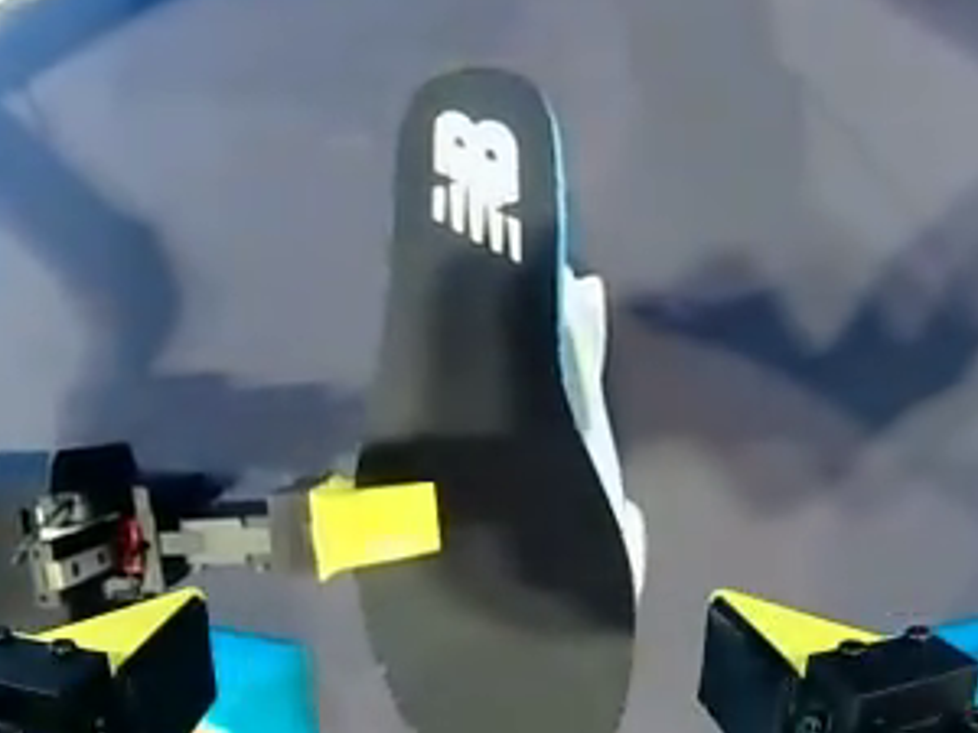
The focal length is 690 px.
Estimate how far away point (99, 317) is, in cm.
56.2
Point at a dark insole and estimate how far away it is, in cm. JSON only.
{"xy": [503, 636], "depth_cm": 20.4}
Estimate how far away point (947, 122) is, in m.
0.418
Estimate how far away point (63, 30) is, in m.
0.573
